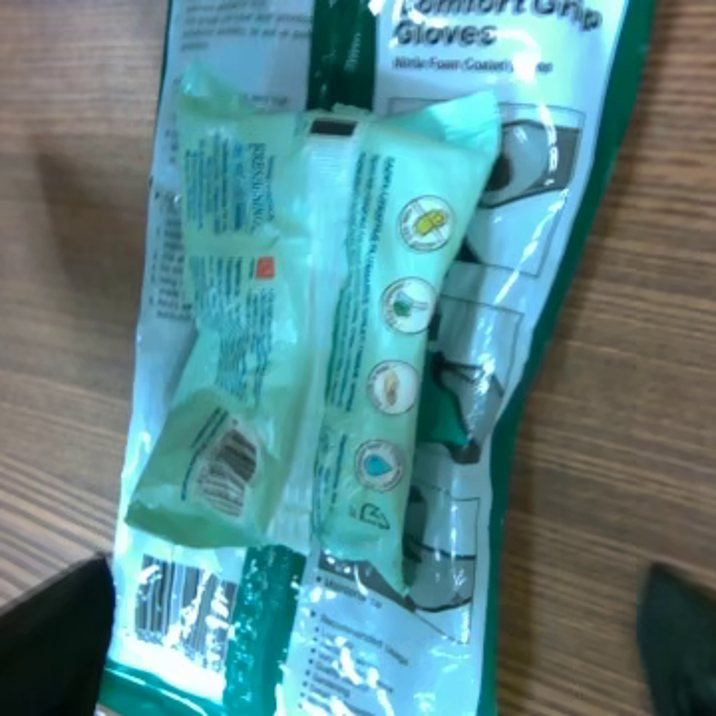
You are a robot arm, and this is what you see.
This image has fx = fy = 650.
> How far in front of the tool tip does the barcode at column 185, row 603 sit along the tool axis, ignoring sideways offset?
It's 8.4 centimetres.
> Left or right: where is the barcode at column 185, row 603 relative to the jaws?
left
